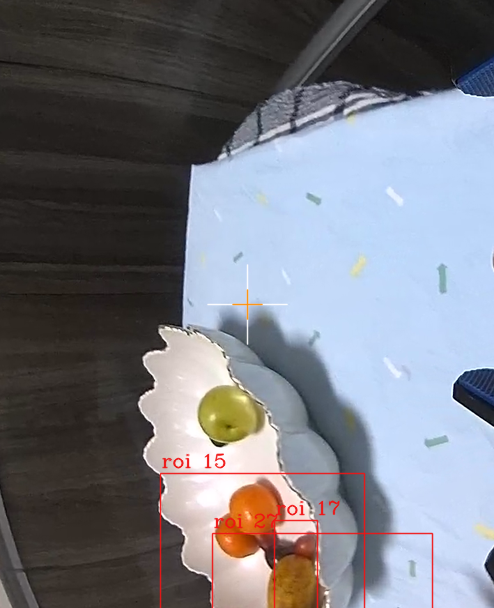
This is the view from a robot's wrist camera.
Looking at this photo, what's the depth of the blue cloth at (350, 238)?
25.0 cm.
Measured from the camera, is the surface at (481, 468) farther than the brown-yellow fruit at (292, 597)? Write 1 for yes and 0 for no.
0
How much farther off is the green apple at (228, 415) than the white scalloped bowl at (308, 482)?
10.9 cm.
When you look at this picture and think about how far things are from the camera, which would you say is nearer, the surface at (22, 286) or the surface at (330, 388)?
The surface at (330, 388).
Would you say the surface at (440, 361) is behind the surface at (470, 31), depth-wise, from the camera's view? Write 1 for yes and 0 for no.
0
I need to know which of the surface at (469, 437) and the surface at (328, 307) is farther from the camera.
The surface at (328, 307).
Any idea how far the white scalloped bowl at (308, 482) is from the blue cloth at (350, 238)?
14.4 cm.
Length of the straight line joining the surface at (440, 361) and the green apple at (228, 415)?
17.9 cm.
